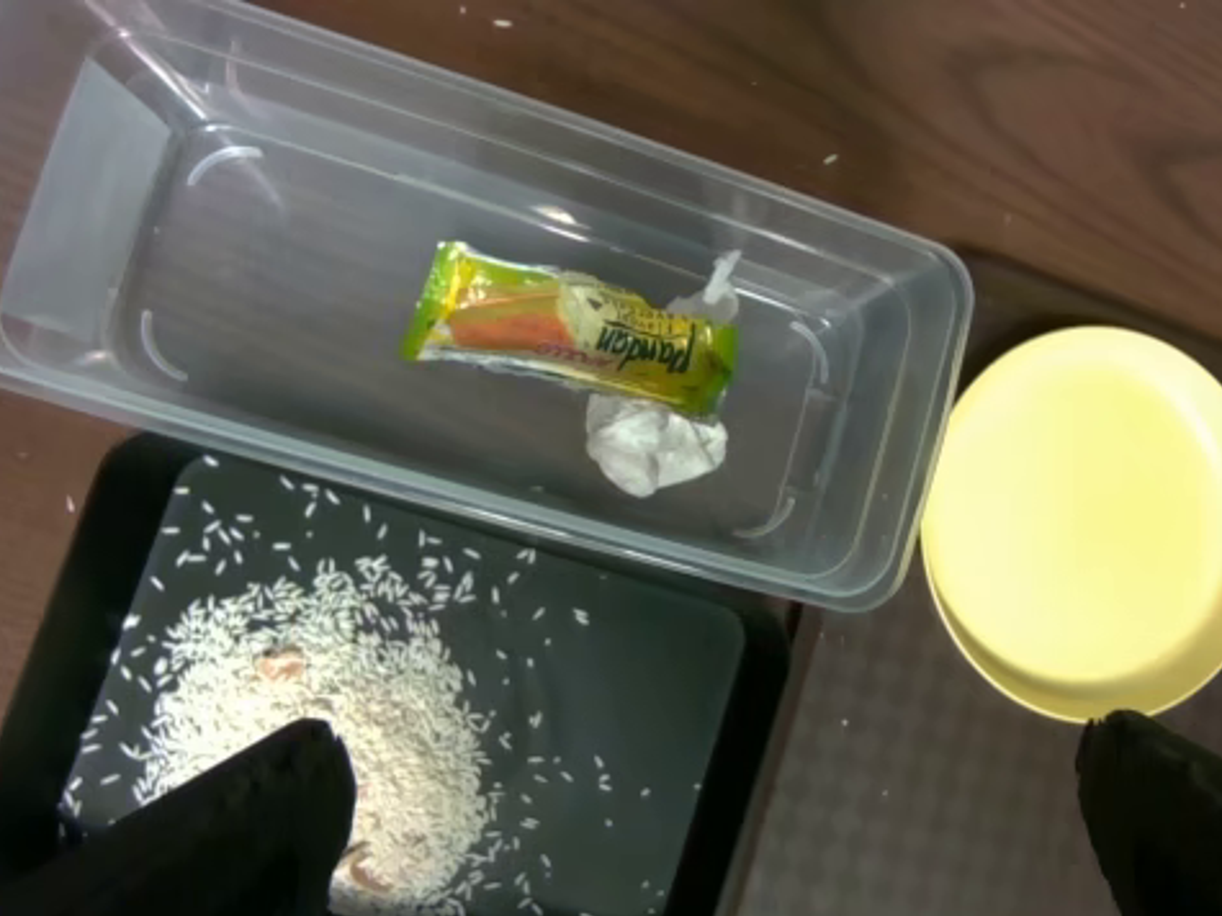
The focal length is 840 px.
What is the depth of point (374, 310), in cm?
35.8
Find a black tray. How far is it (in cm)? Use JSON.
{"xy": [665, 683], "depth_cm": 37.3}
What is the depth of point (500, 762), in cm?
35.8
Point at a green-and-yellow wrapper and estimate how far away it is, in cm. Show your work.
Location: (510, 317)
Endpoints: (420, 297), (735, 362)
Span in the image = √((735 − 420)² + (362 − 297)²) = 322 px
True span ≈ 13.3 cm
Depth = focal length × true span ÷ span in the image = 840 × 13.3 ÷ 322 = 34.7 cm
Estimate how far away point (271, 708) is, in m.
0.342
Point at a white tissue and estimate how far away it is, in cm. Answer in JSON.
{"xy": [654, 448], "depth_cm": 34.4}
